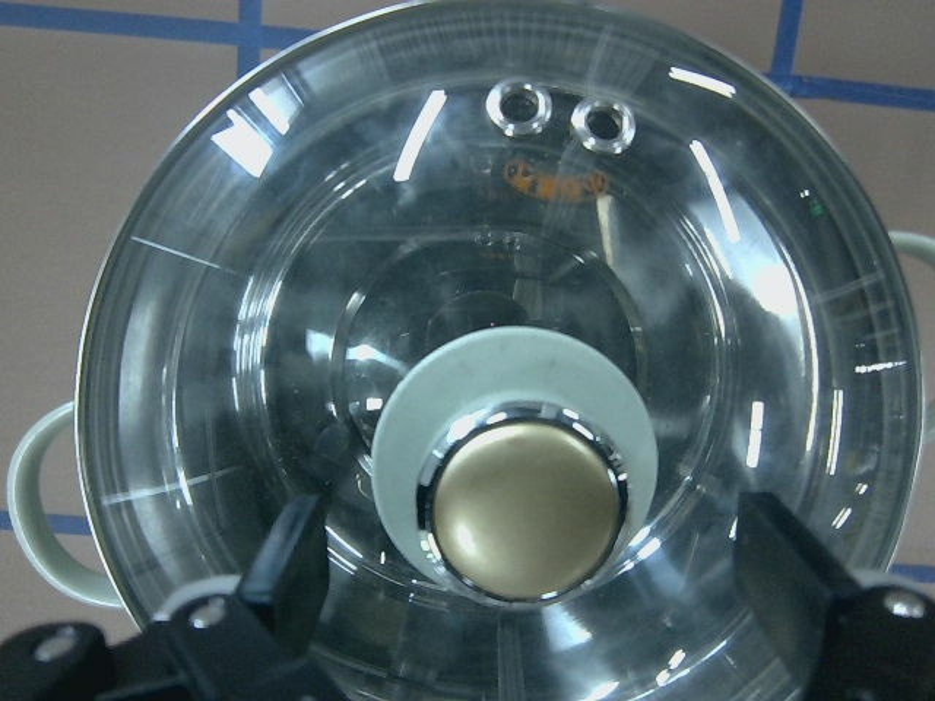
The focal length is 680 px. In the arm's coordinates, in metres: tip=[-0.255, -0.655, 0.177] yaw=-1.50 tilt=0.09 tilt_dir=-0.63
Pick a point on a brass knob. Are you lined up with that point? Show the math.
Brass knob: at (523, 511)
Spot straight below the gripper: (528, 514)
Gap right in the picture ≈ -0.002 m
Gap up in the picture ≈ 0.008 m
Picture right, in the arm's axes = (cos(yaw), sin(yaw)) = (cos(-1.50), sin(-1.50)) = (0.071, -0.997)
Picture up, in the arm's axes = (-sin(yaw), cos(yaw)) = (0.997, 0.071)
Move = gap right * picture right + gap up * picture up = -0.002 * (0.071, -0.997) + 0.008 * (0.997, 0.071) = (0.008, 0.003) m
Goal = tip + move = (-0.255, -0.655) + (0.008, 0.003) = (-0.247, -0.652) m
Distance to move = sqrt(0.008^2 + 0.003^2) = 0.009 m
Lined up (within 0.02 m)? 0.009 < 0.02, so yes
